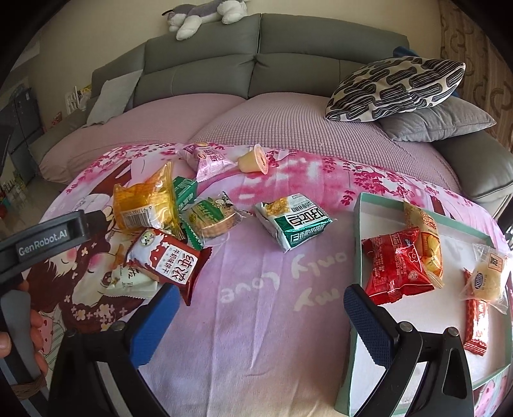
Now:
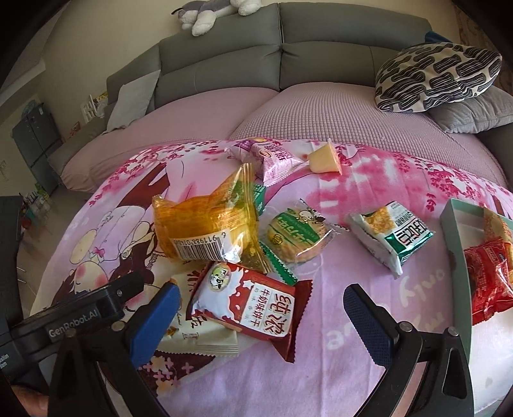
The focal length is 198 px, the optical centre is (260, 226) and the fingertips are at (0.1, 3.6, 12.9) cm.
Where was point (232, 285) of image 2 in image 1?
[154, 243]
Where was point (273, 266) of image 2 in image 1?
[187, 236]
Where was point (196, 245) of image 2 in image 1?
[134, 215]
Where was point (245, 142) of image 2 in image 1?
[190, 146]
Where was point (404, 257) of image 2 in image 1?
[293, 235]
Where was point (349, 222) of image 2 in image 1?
[254, 208]
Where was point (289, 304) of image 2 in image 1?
[191, 261]
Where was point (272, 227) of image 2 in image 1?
[191, 209]
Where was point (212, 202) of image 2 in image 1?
[146, 186]
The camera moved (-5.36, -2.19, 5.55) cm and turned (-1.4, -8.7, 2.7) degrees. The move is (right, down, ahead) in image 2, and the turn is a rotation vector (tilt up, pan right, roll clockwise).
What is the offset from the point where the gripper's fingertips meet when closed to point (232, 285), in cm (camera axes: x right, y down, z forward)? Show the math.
Match in image 1: (154, 243)
Lens distortion: large, but it mostly cancels out here
Without the rotation = (154, 243) rotated by (1.4, 8.7, -2.7) degrees = (191, 241)
Parallax in y = 241 - 285 = -44 px
Pixels from centre = 241 - 226 = 15 px
Depth = (focal length · move down - pixels from centre · move ahead) / parallax = (198 · (-2.19) - 15 · 5.55) / (-44) = (-433.62 - 83.25) / (-44) = -516.87 / (-44) = 11.7 cm
Right of the camera = (x - centre x) · depth / focal length = (232 - 260) · 11.7 / 198 = -1.7 cm
Down from the camera = (y - centre y) · depth / focal length = (285 - 226) · 11.7 / 198 = 3.5 cm
From the fingertips = (right, down, depth) - fingertips = (-1.7, 3.5, 11.7) - (0.1, 3.6, 12.9) = (-1.8, -0.1, -1.2) cm
Between the fingers? yes
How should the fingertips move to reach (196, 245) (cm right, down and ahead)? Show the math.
Match in image 1: (134, 215)
Lens distortion: large, but it mostly cancels out here
Without the rotation = (134, 215) rotated by (1.4, 8.7, -2.7) degrees = (172, 216)
Parallax in y = 216 - 245 = -29 px
Pixels from centre = 216 - 226 = -10 px
Depth = (focal length · move down - pixels from centre · move ahead) / parallax = (198 · (-2.19) - (-10) · 5.55) / (-29) = (-433.62 - (-55.5)) / (-29) = -378.12 / (-29) = 13.0 cm
Right of the camera ≈ -4.4 cm
Down from the camera ≈ 1.3 cm
From the fingertips = (right, down, depth) - fingertips = (-4.4, 1.3, 13.0) - (0.1, 3.6, 12.9) = (-4.5, -2.3, 0.1) cm
Between the fingers? no
